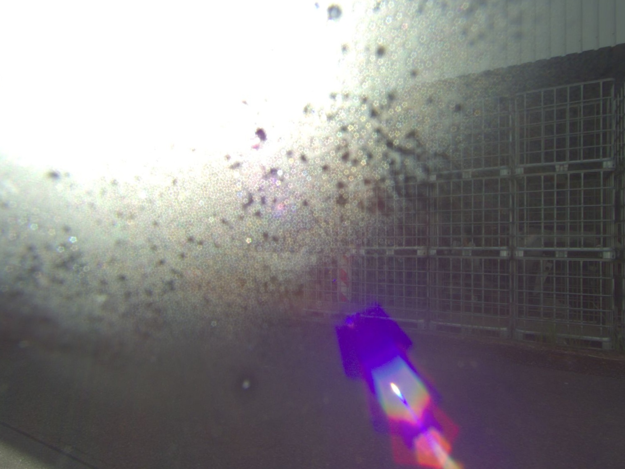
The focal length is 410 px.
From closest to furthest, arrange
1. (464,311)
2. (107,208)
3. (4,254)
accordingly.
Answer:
(464,311), (4,254), (107,208)

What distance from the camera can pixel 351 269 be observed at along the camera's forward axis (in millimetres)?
8686

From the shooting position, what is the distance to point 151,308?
8.92m

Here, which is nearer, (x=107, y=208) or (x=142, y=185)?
(x=142, y=185)

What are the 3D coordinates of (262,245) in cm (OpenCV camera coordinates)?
(-160, 33, 1307)

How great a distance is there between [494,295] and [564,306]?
1109mm

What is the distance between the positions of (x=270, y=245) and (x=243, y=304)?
13.9 feet

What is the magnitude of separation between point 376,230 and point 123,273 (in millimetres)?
8173

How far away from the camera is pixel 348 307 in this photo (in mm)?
8105

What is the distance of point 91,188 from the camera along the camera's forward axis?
2623 cm

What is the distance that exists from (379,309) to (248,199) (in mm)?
20141

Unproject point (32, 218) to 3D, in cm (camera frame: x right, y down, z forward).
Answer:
(-1464, -79, 2132)

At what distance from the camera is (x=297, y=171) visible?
1935 cm

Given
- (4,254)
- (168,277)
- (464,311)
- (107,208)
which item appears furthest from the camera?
(107,208)

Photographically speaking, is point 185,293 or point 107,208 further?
point 107,208

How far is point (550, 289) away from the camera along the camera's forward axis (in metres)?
6.90

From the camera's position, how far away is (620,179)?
19.5 ft

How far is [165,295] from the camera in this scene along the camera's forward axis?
10862mm

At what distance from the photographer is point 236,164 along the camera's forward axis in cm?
1869

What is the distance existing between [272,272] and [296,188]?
13.5 meters

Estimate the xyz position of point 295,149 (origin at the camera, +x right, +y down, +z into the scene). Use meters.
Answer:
(-0.57, -2.71, 13.73)

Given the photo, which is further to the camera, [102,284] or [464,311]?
[102,284]

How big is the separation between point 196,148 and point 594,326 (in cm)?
1446
